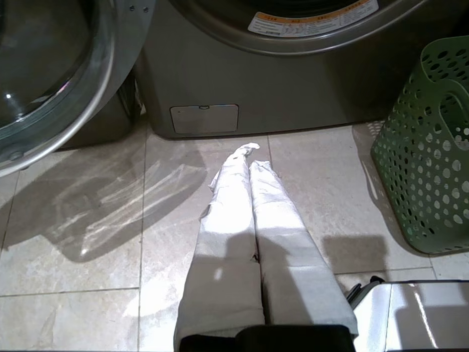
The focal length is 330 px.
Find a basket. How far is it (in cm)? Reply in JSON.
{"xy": [463, 164], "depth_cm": 52.9}
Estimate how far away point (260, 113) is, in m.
0.810
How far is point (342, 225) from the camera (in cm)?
79.3
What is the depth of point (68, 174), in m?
0.856
